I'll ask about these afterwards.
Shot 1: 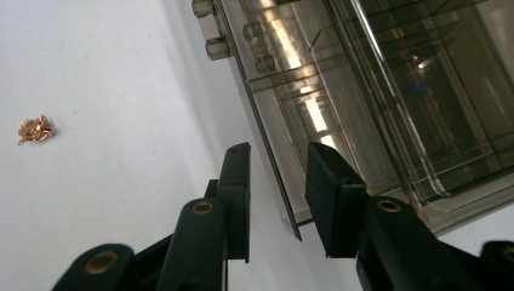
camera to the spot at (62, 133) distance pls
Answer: Maybe 6.9 in.
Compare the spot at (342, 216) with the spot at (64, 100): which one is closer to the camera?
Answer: It's the spot at (342, 216).
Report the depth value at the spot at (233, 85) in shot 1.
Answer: 7.5 in from the camera.
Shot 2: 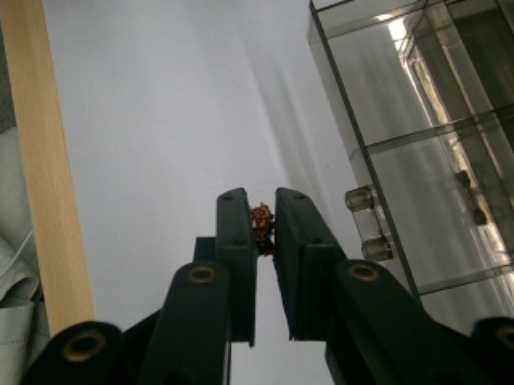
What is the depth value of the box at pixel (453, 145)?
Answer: Estimated at 8.6 in.
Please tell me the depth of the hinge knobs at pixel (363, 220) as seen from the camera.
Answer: The camera is 6.6 in from the hinge knobs at pixel (363, 220).
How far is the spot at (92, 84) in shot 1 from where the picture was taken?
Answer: I'd say 7.2 in.
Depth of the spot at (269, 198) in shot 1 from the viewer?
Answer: I'd estimate 7.1 in.
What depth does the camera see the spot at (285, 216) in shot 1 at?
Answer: That's 7.0 in.
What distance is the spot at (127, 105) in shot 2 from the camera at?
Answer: Estimated at 9.2 in.
